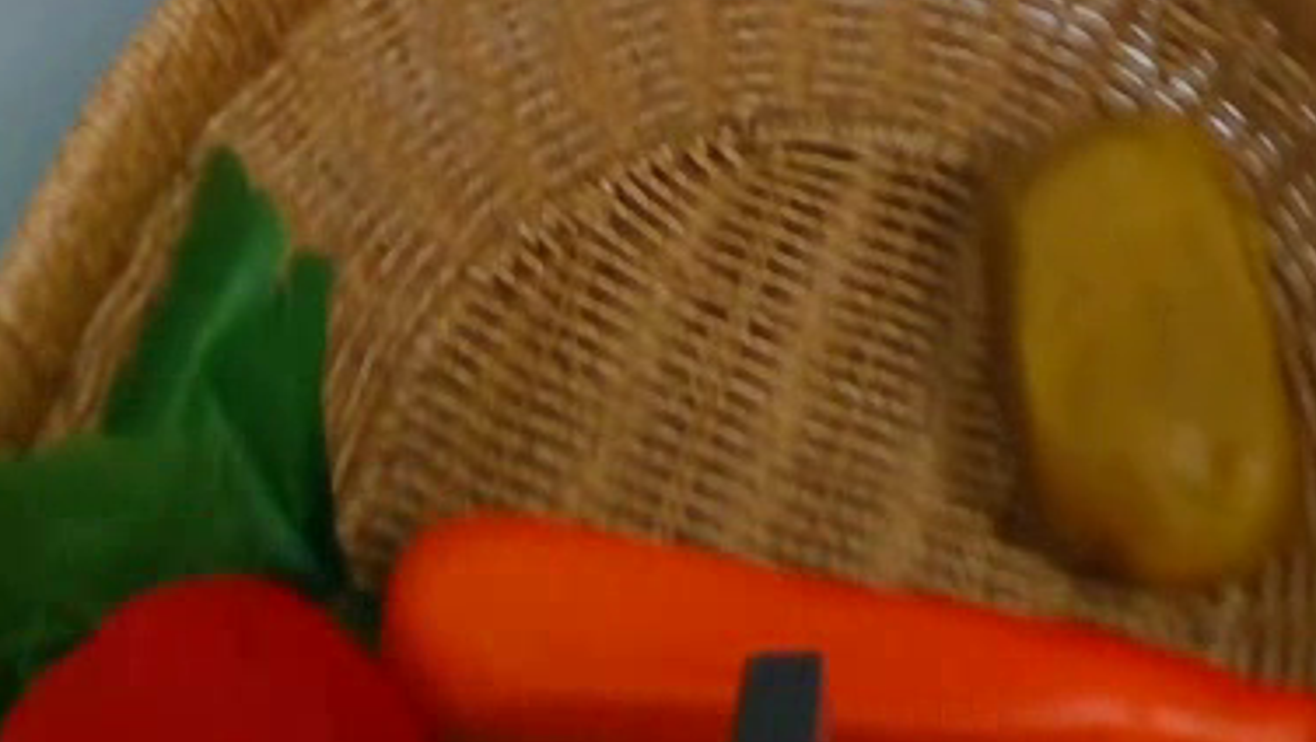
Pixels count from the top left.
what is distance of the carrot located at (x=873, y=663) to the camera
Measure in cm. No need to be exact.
38 centimeters
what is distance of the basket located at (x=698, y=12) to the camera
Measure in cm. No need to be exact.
44 centimeters
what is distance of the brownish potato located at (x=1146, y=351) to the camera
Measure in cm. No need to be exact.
38 centimeters
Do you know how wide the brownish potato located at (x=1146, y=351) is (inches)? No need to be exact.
2 inches
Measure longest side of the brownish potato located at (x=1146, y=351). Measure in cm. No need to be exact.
9 centimeters
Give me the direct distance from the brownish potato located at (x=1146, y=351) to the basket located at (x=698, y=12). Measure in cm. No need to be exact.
13 centimeters
